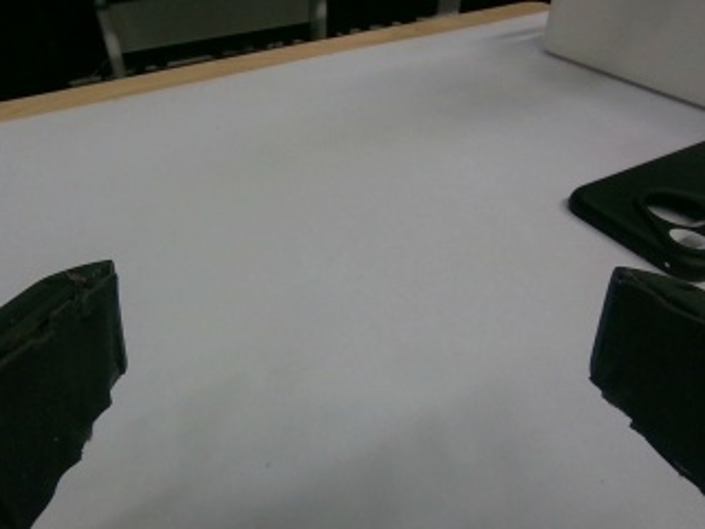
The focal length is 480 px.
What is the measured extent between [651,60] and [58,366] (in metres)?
0.46

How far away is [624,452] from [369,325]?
0.10 metres

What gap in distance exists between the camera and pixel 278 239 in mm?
246

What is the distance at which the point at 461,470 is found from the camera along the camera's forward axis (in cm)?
16.1

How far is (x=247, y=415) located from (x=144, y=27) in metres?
1.68

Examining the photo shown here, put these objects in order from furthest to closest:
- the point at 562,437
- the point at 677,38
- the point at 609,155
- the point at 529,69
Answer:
1. the point at 529,69
2. the point at 677,38
3. the point at 609,155
4. the point at 562,437

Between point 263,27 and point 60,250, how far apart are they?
1722 millimetres

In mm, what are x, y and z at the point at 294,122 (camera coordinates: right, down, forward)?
(-43, -103, 346)

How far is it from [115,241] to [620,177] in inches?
11.11

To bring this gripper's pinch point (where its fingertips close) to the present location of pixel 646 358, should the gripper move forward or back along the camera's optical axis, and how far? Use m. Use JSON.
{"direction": "back", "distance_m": 0.030}

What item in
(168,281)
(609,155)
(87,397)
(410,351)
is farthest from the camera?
(609,155)

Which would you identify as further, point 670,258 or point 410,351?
point 670,258

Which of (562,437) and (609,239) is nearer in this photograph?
(562,437)

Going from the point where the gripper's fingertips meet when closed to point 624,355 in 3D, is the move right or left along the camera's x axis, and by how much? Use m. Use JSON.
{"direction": "right", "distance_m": 0.048}

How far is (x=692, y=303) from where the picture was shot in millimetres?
78

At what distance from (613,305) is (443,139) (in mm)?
260

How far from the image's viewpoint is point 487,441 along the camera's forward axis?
17.0 centimetres

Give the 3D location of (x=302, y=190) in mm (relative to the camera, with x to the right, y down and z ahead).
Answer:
(-30, -43, 280)

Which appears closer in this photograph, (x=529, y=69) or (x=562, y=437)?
(x=562, y=437)

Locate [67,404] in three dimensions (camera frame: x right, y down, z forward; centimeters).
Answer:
(-4.3, 2.1, 6.9)

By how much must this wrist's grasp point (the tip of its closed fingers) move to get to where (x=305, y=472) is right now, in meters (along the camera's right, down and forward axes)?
(-0.016, 0.061, 0.043)

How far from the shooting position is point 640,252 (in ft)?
0.81

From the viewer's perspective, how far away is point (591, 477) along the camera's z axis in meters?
0.16

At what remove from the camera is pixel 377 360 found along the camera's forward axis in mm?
193

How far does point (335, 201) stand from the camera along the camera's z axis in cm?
27.3

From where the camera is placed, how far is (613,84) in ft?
1.36

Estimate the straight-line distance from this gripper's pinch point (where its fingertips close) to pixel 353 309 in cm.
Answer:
9.9
